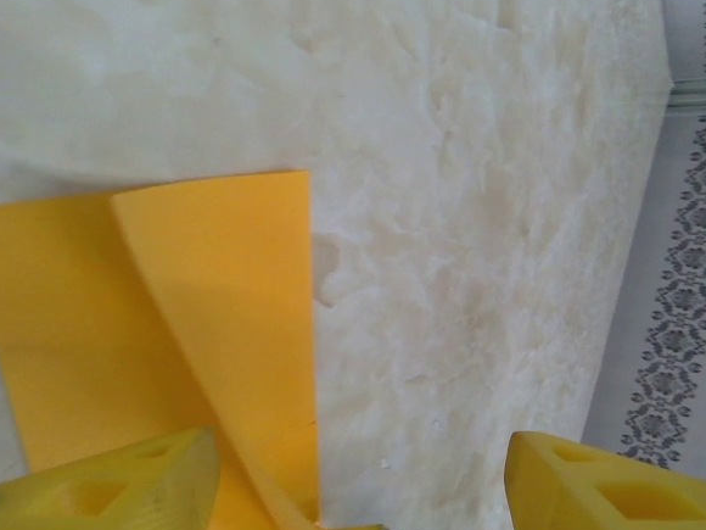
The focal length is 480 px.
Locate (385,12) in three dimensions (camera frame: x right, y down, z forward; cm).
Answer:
(1.3, -10.0, 19.1)

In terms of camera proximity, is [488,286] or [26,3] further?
[488,286]

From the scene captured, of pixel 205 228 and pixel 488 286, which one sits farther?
pixel 488 286

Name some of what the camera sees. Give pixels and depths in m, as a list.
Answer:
- sheet (222, 299): 0.153 m

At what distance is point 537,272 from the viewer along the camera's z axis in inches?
14.89

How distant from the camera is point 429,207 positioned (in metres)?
0.240

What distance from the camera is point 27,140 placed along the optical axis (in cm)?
10.8

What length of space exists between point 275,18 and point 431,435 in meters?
0.234

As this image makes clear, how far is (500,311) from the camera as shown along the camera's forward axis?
0.333 m

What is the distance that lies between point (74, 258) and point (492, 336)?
10.74 inches

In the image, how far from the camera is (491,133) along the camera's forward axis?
0.276 meters

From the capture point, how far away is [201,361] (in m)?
0.151

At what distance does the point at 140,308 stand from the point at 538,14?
11.54 inches

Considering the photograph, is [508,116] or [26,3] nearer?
[26,3]

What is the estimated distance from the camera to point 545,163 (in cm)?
35.2

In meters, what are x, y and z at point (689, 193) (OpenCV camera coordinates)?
(0.482, -0.103, 0.675)

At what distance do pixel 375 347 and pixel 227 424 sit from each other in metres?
0.083

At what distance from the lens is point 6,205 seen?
0.106 m
